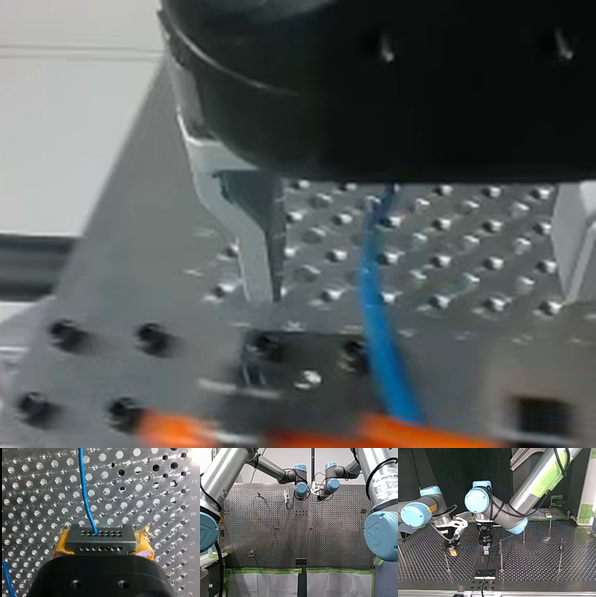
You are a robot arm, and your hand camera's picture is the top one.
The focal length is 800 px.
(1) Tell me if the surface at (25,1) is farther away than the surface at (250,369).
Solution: Yep.
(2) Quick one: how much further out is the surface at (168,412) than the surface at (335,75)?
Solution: Around 18.2 cm.
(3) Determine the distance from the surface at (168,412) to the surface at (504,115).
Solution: Around 20.4 cm.
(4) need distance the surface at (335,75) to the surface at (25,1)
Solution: Around 161.7 cm.
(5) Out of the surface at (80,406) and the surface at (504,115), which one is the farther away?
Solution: The surface at (80,406).
